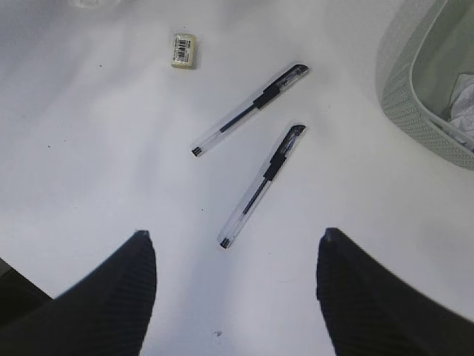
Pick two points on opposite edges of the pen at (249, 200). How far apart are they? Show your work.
True span ~ 14.9 cm
Edge pixels: (221, 245), (299, 125)
Apparent span = sqrt((299 - 221)**2 + (245 - 125)**2) = 143 px
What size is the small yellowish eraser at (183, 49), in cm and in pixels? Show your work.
True span ~ 3.6 cm
Edge pixels: (182, 67), (185, 34)
Apparent span = sqrt((185 - 182)**2 + (67 - 34)**2) = 33 px
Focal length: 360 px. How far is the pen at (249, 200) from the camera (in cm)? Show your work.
Distance from the camera = focal length * true span / apparent span = 360 * 14.9 / 143 = 37.5 cm
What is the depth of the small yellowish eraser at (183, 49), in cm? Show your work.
Distance from the camera = focal length * true span / apparent span = 360 * 3.6 / 33 = 39.3 cm
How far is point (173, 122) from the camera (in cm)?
38.5
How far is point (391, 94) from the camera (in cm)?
34.8
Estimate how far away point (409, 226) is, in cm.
37.8
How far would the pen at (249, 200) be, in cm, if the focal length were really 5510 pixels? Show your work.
Distance from the camera = focal length * true span / apparent span = 5510 * 14.9 / 143 = 574.1 cm
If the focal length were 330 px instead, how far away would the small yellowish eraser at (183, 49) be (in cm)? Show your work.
Distance from the camera = focal length * true span / apparent span = 330 * 3.6 / 33 = 36.0 cm
